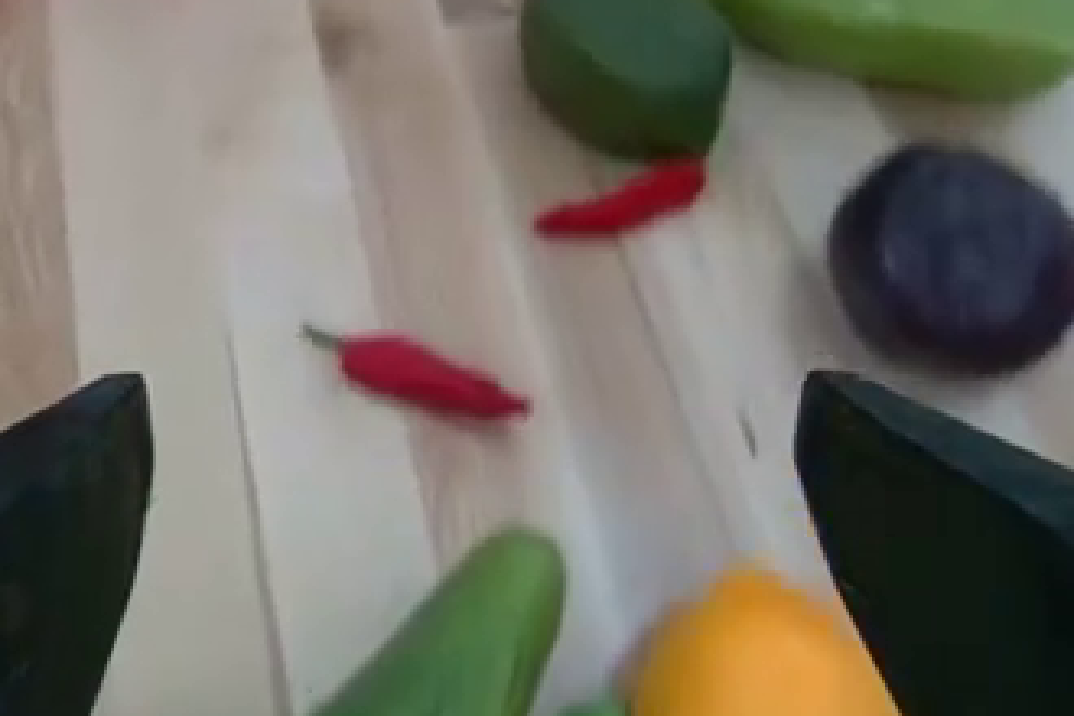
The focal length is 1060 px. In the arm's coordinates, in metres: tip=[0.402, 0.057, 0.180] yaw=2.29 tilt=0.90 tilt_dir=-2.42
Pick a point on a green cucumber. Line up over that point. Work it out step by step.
Green cucumber: at (414, 694)
Going straight down, the gripper lands at: (438, 662)
Offset right in the picture: about -0.005 m
Offset up in the picture: about -0.006 m
Picture right, in the arm's axes = (cos(yaw), sin(yaw)) = (cos(2.29), sin(2.29)) = (-0.659, 0.752)
Picture up, in the arm's axes = (-sin(yaw), cos(yaw)) = (-0.752, -0.659)
Move = offset right * picture right + offset up * picture up = -0.005 * (-0.659, 0.752) + (-0.006) * (-0.752, -0.659) = (0.008, 0.000) m
New position = tip + move = (0.402, 0.057) + (0.008, 0.000) = (0.410, 0.057) m
Distance to move = sqrt(0.008^2 + 0.000^2) = 0.008 m
Lined up already (within 0.02 m)? 0.008 < 0.02, so yes
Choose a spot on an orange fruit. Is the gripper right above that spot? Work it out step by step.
Orange fruit: at (753, 711)
Going straight down, the gripper lands at: (438, 662)
Offset right in the picture: about 0.065 m
Offset up in the picture: about -0.011 m
Picture right, in the arm's axes = (cos(yaw), sin(yaw)) = (cos(2.29), sin(2.29)) = (-0.659, 0.752)
Picture up, in the arm's axes = (-sin(yaw), cos(yaw)) = (-0.752, -0.659)
Move = offset right * picture right + offset up * picture up = 0.065 * (-0.659, 0.752) + (-0.011) * (-0.752, -0.659) = (-0.035, 0.056) m
New position = tip + move = (0.402, 0.057) + (-0.035, 0.056) = (0.367, 0.113) m
Distance to move = sqrt((-0.035)^2 + 0.056^2) = 0.066 m
Lined up (within 0.02 m)? 0.066 >= 0.02, so no
